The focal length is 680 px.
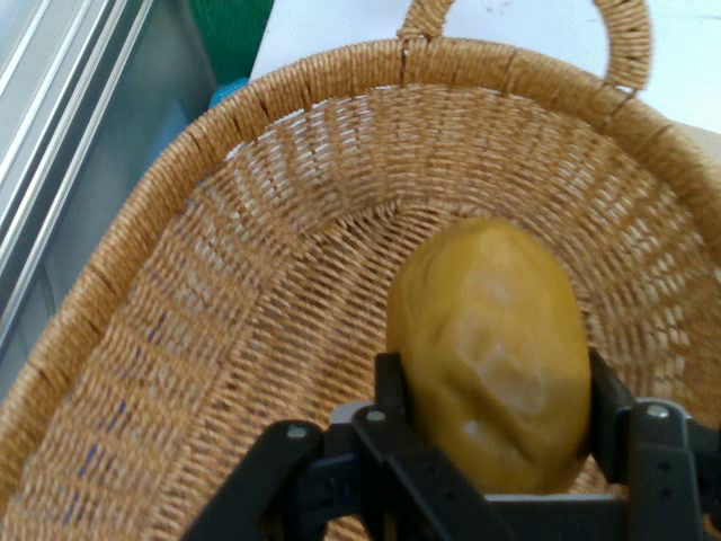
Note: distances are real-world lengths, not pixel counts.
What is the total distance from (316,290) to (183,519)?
11.8 cm

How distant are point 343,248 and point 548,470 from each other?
0.674 ft

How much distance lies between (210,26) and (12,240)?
342mm

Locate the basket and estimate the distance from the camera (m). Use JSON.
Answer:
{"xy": [247, 282], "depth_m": 0.334}

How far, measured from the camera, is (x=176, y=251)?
30.7cm

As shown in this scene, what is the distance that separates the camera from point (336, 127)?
1.093 ft

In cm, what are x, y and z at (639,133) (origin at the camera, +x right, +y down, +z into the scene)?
(11.8, -5.8, 29.1)

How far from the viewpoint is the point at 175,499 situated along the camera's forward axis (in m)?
0.297

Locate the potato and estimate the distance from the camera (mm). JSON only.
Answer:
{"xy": [493, 356], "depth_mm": 152}

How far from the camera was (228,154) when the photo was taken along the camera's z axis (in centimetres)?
31.1

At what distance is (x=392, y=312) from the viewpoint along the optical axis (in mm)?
186

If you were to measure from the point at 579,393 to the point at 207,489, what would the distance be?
0.195 m

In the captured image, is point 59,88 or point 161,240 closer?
point 161,240

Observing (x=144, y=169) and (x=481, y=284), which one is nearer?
(x=481, y=284)

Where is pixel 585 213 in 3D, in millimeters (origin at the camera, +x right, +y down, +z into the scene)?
(108, -27, 330)

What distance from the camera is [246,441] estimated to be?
307 millimetres

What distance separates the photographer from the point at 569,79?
29.8cm

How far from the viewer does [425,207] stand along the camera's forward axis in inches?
13.79

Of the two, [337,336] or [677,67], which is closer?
[337,336]
